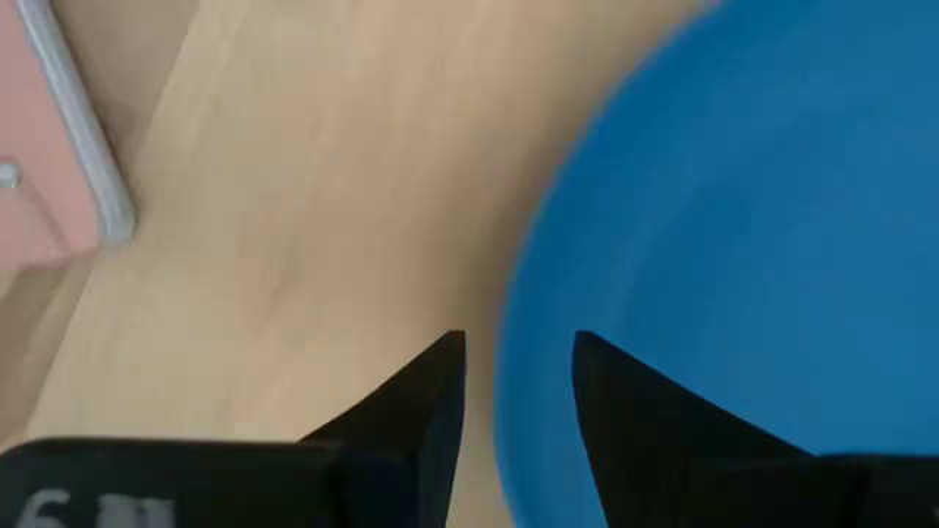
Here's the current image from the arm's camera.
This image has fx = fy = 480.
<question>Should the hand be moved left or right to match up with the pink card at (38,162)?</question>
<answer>left</answer>
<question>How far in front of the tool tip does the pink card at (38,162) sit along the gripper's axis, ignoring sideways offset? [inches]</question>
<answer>0.7 in</answer>
